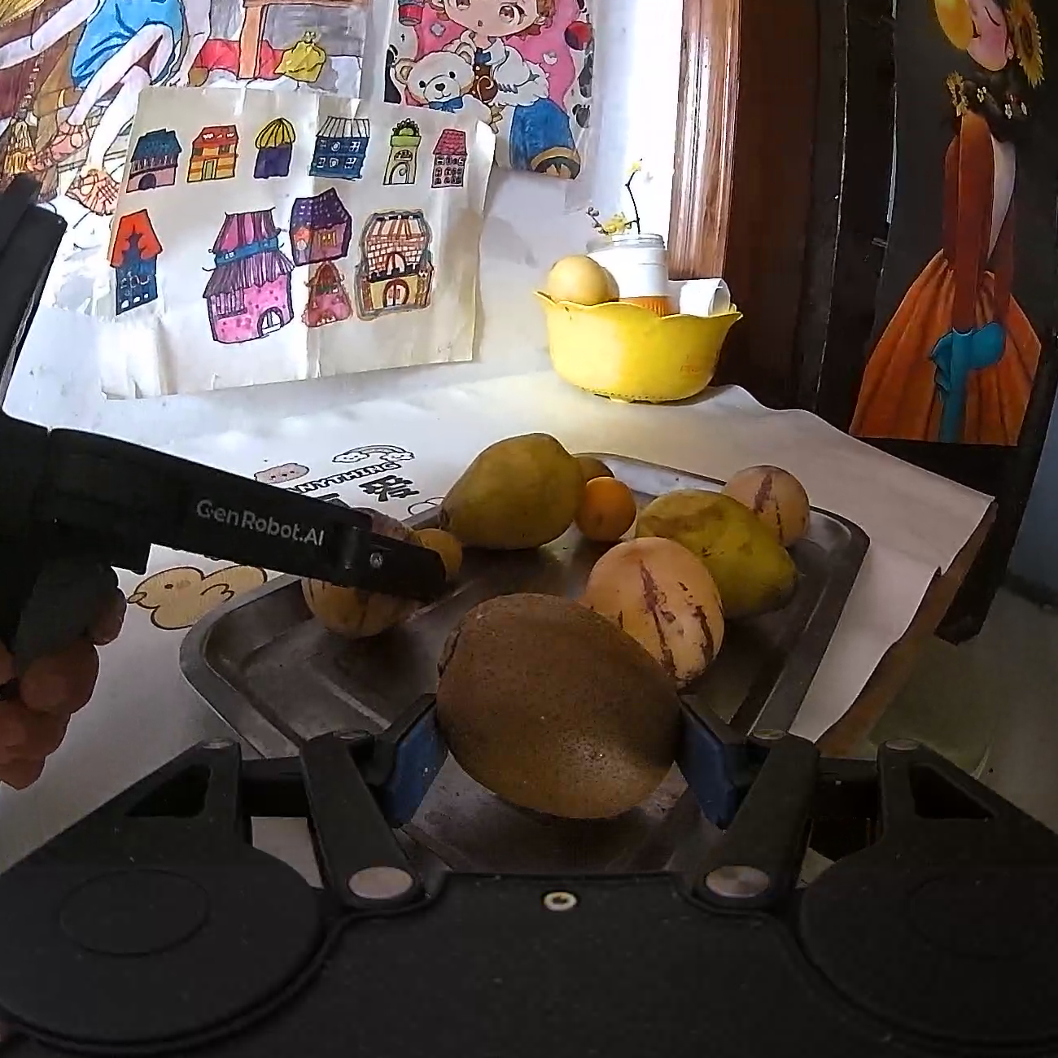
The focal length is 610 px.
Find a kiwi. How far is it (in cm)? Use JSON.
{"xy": [555, 710], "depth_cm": 11.9}
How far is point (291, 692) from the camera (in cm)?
20.1
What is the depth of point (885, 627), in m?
0.255
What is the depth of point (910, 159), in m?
0.670
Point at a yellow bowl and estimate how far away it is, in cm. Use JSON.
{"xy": [618, 351], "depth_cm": 53.1}
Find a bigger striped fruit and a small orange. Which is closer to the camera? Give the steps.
Bigger striped fruit: pixel (659, 592), depth ≈ 19.1 cm
Small orange: pixel (605, 516), depth ≈ 30.6 cm
Depths: 19.1 < 30.6
Answer: bigger striped fruit
